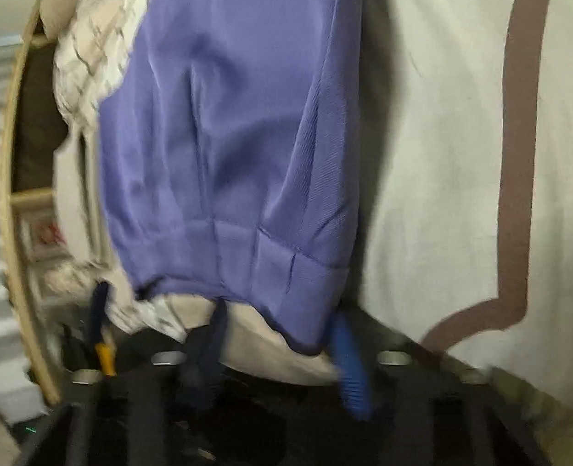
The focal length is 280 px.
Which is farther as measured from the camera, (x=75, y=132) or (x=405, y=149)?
(x=75, y=132)

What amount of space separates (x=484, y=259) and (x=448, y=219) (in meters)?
0.01

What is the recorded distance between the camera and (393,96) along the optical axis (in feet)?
0.24

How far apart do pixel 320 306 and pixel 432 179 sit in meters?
0.07

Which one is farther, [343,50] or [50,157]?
[50,157]

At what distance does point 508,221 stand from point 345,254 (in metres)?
0.06

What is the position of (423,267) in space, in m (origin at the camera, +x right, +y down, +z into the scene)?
(0.040, 0.010, 0.075)

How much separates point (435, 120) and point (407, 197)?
2.4 centimetres

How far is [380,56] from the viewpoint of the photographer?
2.85 inches

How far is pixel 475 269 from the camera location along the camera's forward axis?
0.207 ft

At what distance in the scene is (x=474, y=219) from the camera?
0.06 metres

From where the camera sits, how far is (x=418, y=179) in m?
0.07

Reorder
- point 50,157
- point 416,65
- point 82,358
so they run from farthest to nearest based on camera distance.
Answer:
point 50,157
point 82,358
point 416,65

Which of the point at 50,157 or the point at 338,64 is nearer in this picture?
the point at 338,64

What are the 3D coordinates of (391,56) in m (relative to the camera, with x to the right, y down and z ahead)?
(0.032, -0.054, 0.070)

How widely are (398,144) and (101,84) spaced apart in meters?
0.71

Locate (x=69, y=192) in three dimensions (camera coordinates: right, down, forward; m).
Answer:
(-0.458, -0.085, 0.466)

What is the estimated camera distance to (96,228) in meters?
0.47

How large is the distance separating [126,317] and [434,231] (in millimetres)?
551

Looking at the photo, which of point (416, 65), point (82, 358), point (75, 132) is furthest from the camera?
point (75, 132)

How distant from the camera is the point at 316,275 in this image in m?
0.11

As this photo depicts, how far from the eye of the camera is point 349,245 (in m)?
0.10

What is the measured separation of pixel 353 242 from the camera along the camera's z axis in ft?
0.34
